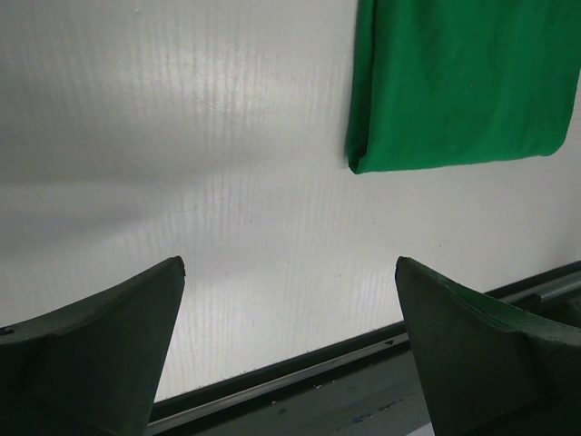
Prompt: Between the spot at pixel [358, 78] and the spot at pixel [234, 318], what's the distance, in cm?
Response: 16.0 centimeters

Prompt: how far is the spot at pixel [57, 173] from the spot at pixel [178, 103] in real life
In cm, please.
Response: 5.9 centimeters

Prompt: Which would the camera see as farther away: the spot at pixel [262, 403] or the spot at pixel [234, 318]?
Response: the spot at pixel [262, 403]

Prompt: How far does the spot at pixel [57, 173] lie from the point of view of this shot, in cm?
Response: 15.6 centimeters

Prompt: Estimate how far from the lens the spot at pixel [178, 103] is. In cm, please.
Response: 16.6 centimeters

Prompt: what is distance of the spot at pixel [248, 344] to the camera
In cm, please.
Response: 24.3 centimeters

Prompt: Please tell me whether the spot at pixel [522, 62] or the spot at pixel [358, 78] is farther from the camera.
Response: the spot at pixel [522, 62]

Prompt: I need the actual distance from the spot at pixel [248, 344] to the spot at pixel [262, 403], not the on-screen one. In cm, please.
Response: 6.2 centimeters

